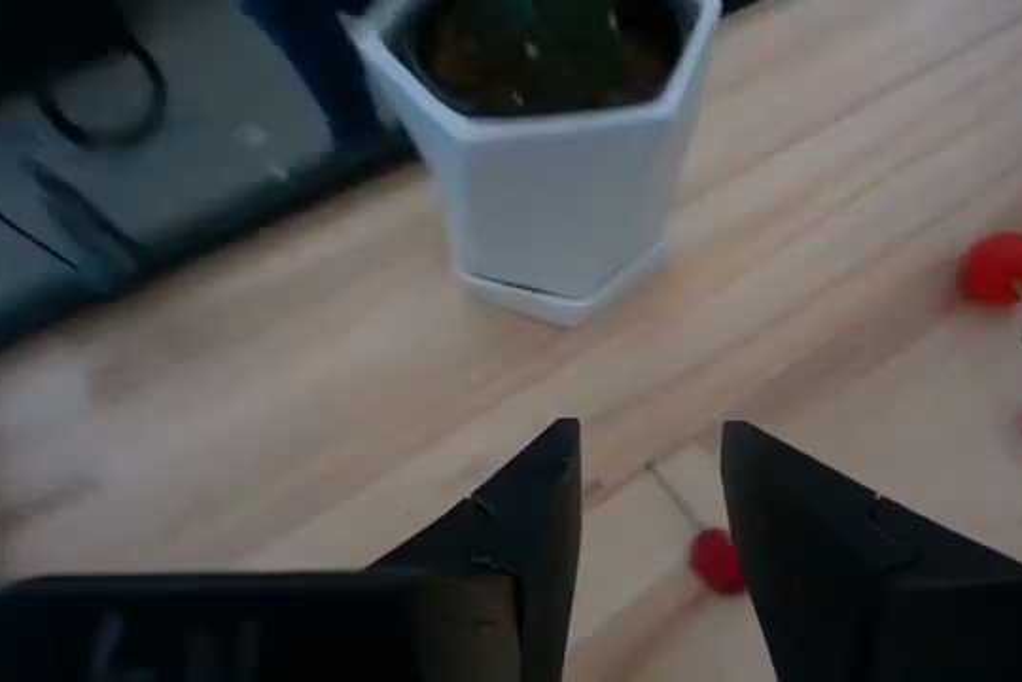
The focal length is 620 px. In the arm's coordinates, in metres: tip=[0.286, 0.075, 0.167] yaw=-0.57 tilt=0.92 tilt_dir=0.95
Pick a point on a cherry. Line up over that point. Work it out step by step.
Cherry: at (716, 557)
Going straight down, the gripper lands at: (598, 618)
Offset right in the picture ≈ 0.051 m
Offset up in the picture ≈ 0.023 m
Picture right, in the arm's axes = (cos(yaw), sin(yaw)) = (cos(-0.57), sin(-0.57)) = (0.842, -0.540)
Picture up, in the arm's axes = (-sin(yaw), cos(yaw)) = (0.540, 0.842)
Move = offset right × picture right + offset up × picture up = 0.051 × (0.842, -0.540) + 0.023 × (0.540, 0.842) = (0.055, -0.008) m
New position = tip + move = (0.286, 0.075) + (0.055, -0.008) = (0.341, 0.067) m
Distance to move = √(0.055² + (-0.008)²) = 0.056 m
Already lined up (within 0.02 m)? 0.056 ≥ 0.02, so no
